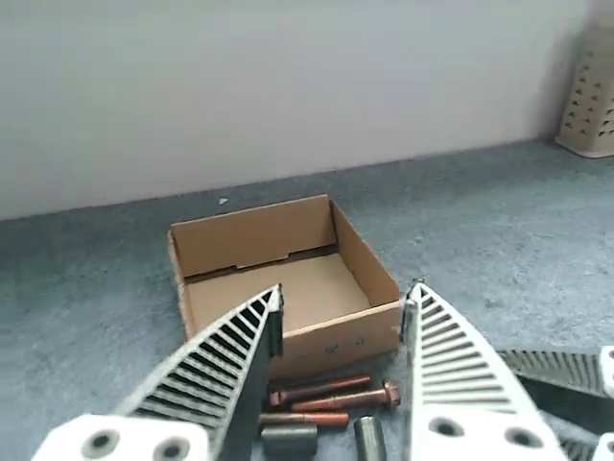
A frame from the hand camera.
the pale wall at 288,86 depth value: 486 millimeters.
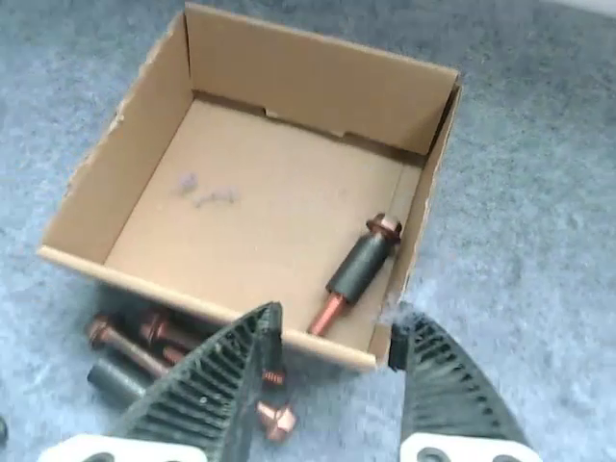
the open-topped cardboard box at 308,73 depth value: 234 millimeters.
